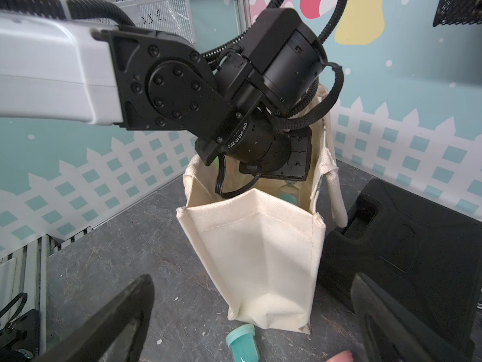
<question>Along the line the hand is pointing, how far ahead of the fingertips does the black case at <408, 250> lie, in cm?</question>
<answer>17.1 cm along the approach axis.</answer>
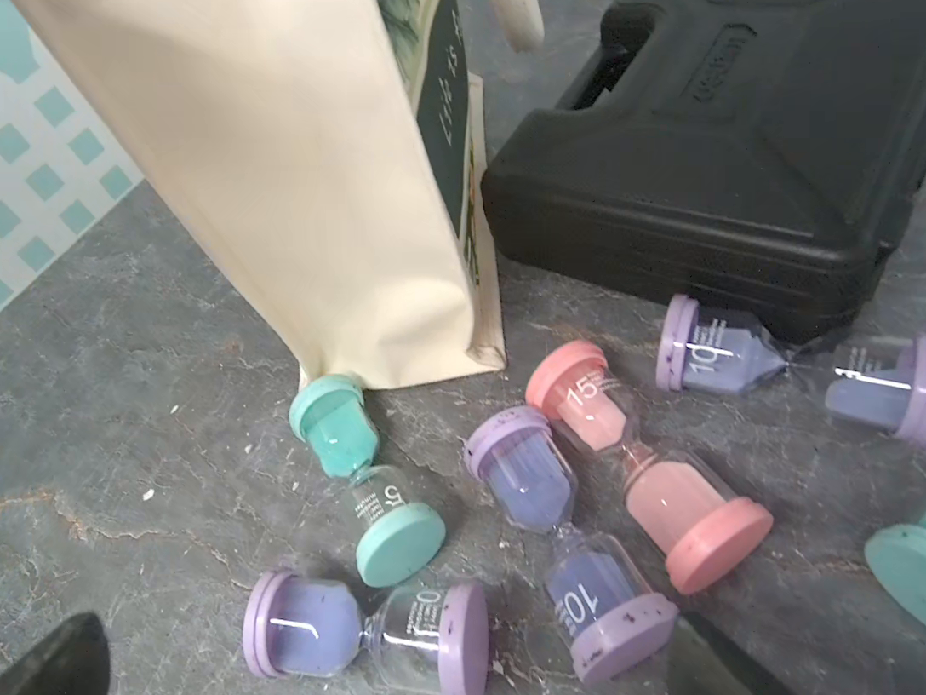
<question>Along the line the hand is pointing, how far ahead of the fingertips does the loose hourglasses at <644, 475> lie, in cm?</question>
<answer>11.7 cm along the approach axis.</answer>
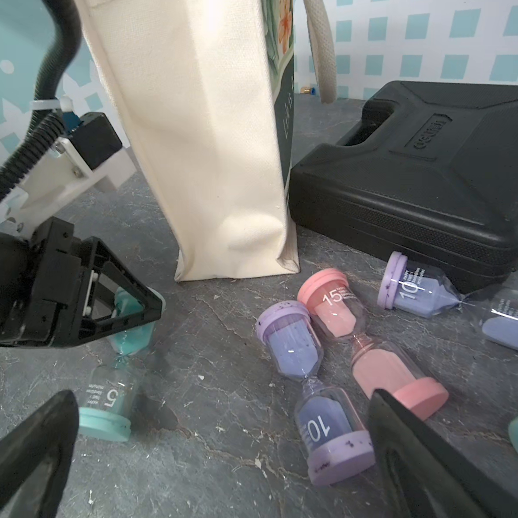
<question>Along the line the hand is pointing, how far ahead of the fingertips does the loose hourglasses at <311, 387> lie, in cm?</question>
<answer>7.1 cm along the approach axis.</answer>
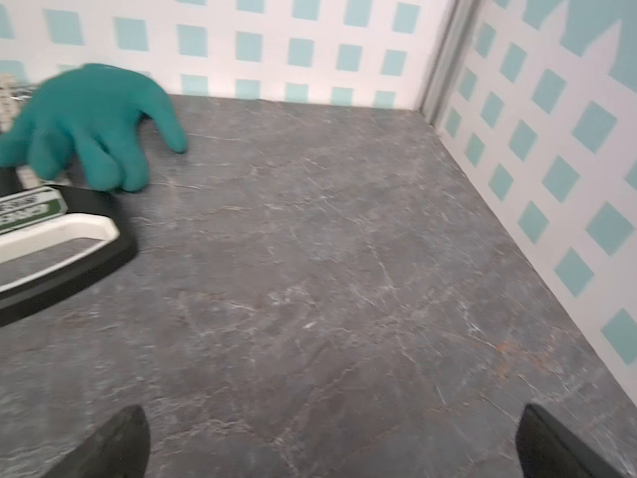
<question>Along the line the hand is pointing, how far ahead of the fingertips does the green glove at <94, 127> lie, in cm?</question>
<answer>23.7 cm along the approach axis.</answer>
